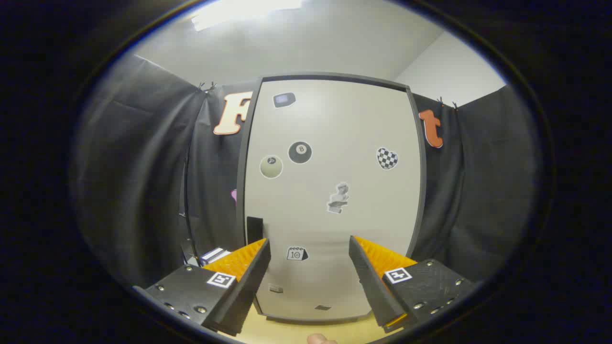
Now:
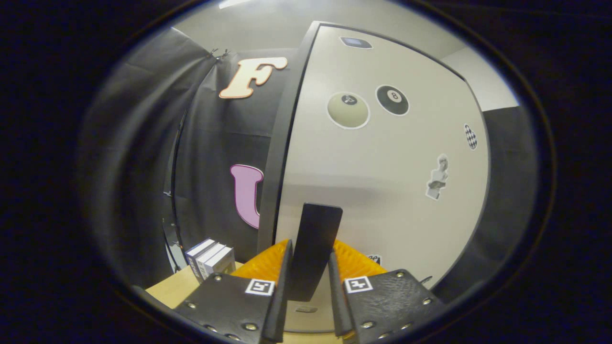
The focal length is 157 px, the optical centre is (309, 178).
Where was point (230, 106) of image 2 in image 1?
[224, 140]
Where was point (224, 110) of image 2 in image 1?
[220, 143]
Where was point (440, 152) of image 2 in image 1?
[340, 180]
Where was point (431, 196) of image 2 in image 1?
[333, 211]
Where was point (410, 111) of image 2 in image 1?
[312, 158]
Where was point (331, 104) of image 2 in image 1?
[262, 165]
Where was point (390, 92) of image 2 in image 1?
[298, 147]
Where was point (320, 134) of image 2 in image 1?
[257, 183]
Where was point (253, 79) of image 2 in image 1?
[239, 115]
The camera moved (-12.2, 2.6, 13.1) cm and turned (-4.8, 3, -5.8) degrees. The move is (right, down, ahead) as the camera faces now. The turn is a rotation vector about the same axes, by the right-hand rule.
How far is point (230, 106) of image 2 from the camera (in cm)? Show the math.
Match in image 1: (224, 140)
Lens distortion: too large to triangulate
Estimated depth ≈ 56.3 cm
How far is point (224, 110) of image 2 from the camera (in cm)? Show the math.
Match in image 1: (220, 143)
Lens distortion: too large to triangulate
Estimated depth ≈ 56.3 cm
